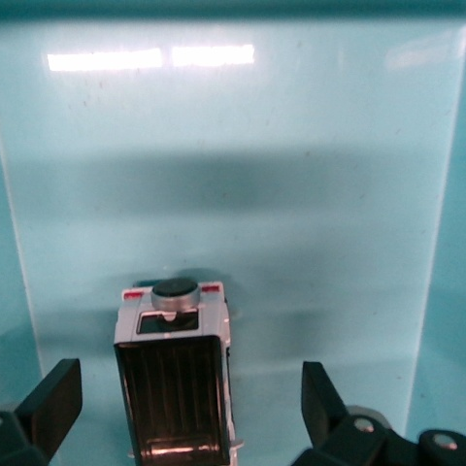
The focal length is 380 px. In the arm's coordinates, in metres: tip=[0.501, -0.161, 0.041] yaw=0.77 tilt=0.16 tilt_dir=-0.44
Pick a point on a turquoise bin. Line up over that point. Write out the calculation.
Turquoise bin: pixel (319, 155)
Where the gripper would land: (195, 371)
Error right in the picture ~ 0.064 m
Error up in the picture ~ 0.089 m
Picture right, in the arm's axes = (cos(yaw), sin(yaw)) = (cos(0.77), sin(0.77)) = (0.718, 0.696)
Picture up, in the arm's axes = (-sin(yaw), cos(yaw)) = (-0.696, 0.718)
Move = error right * picture right + error up * picture up = 0.064 * (0.718, 0.696) + 0.089 * (-0.696, 0.718) = (-0.016, 0.108) m
Target = tip + move = (0.501, -0.161) + (-0.016, 0.108) = (0.485, -0.053) m
Distance to move = sqrt((-0.016)**2 + 0.108**2) = 0.109 m
Lined up before moving (within 0.02 m)? 0.109 >= 0.02, so no
